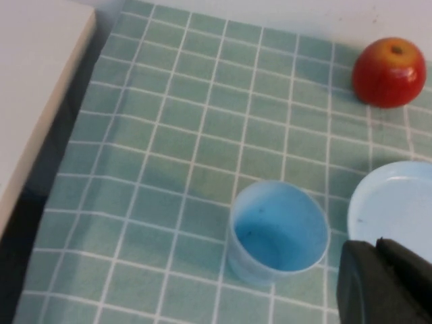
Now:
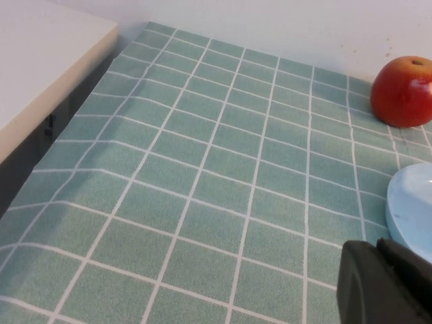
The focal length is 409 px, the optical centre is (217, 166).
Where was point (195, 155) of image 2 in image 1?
[179, 180]
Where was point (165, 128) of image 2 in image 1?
[150, 151]
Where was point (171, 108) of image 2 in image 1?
[154, 123]
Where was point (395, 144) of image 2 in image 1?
[372, 130]
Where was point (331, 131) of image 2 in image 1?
[308, 124]
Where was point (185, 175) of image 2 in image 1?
[171, 205]
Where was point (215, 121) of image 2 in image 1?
[197, 133]
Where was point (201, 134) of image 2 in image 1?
[184, 152]
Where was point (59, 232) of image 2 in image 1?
[75, 283]
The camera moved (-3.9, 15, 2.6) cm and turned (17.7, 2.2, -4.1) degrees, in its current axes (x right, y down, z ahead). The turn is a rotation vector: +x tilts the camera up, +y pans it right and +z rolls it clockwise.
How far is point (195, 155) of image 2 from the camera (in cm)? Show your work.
In image 1: (179, 180)
Lens distortion: small
Corrected for the turn = (179, 180) rotated by (-17.7, -2.2, 4.1) degrees = (154, 309)
Disparity in y = 309 - 155 = 154 px
Pixels from centre = 309 - 166 = 143 px
Depth = (focal length · move down - pixels from centre · move ahead) / disparity = (409 · 15 - 143 · 2.6) / 154 = (6135 - 371.8) / 154 = 5763.2 / 154 = 37.4 cm
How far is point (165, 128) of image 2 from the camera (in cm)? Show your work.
In image 1: (150, 151)
Lens distortion: small
Corrected for the turn = (150, 151) rotated by (-17.7, -2.2, 4.1) degrees = (128, 275)
Disparity in y = 275 - 128 = 147 px
Pixels from centre = 275 - 166 = 109 px
Depth = (focal length · move down - pixels from centre · move ahead) / disparity = (409 · 15 - 109 · 2.6) / 147 = (6135 - 283.4) / 147 = 5851.6 / 147 = 39.8 cm
